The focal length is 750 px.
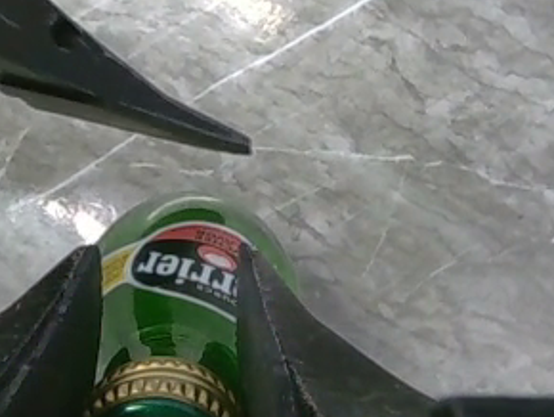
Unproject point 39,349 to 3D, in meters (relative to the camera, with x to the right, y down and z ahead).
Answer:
(-0.029, 0.017, 0.091)

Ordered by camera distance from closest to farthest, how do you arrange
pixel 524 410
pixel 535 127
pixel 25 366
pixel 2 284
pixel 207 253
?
1. pixel 524 410
2. pixel 25 366
3. pixel 207 253
4. pixel 535 127
5. pixel 2 284

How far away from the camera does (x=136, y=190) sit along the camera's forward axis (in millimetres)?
415

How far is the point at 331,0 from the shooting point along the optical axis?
1.321ft

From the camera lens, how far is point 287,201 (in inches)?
16.13

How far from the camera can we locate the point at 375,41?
0.402 m

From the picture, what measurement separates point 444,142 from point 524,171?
1.67 inches

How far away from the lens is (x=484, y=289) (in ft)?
1.328

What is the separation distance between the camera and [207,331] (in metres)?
0.133

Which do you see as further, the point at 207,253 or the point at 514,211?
the point at 514,211

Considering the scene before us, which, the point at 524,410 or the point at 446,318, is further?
the point at 446,318

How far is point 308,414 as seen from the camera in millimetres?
71

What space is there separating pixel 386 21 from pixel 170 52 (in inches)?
4.62

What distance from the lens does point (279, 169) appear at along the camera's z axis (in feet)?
1.343

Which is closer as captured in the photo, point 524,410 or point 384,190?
point 524,410

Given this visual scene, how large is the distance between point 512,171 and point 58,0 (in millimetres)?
264

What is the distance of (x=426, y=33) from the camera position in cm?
40.0

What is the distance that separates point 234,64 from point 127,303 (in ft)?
0.931

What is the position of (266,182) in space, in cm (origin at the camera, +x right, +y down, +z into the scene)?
(-0.6, -1.4, 41.0)

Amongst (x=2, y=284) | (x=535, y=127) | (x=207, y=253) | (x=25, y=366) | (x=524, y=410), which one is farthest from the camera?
(x=2, y=284)

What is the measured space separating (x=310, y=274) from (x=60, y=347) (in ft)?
1.035

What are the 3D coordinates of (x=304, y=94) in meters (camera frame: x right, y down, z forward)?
(0.014, -0.061, 0.406)

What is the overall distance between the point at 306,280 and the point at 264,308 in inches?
12.03
